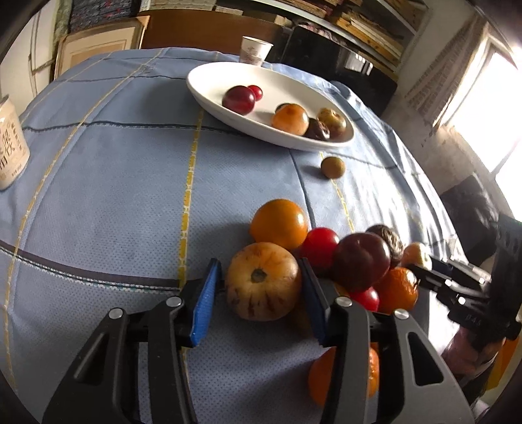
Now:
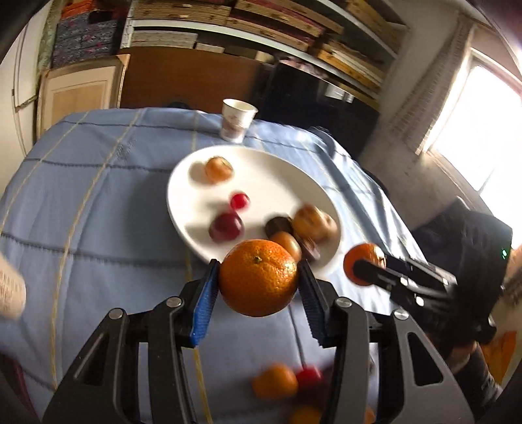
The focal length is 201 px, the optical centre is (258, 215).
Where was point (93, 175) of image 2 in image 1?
[117, 82]
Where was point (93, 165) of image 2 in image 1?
[117, 77]
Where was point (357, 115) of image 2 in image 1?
[375, 83]
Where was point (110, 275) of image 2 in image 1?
[119, 132]
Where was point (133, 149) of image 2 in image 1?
[156, 68]
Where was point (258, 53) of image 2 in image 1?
[277, 17]
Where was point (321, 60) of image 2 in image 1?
[339, 28]
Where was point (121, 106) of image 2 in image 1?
hidden
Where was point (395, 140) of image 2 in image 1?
[412, 112]
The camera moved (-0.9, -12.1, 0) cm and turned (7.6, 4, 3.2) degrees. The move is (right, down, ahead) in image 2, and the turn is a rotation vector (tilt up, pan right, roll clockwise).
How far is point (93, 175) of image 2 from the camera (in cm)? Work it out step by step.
Match in image 1: (117, 82)
Lens distortion: too large to triangulate
Depth: about 23.4 cm
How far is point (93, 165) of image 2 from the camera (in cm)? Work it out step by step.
Match in image 1: (117, 77)
Lens distortion: too large to triangulate
Depth: about 24.5 cm
